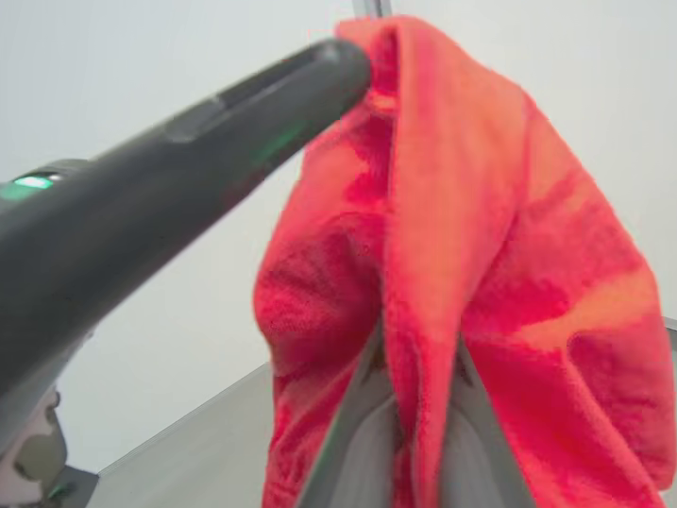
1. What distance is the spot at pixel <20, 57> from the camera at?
0.577 metres
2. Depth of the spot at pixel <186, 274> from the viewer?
0.765 metres
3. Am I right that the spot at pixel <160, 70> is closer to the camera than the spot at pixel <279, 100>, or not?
no
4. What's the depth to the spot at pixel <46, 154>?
0.617 metres
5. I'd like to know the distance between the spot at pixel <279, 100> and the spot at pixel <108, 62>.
0.653 metres
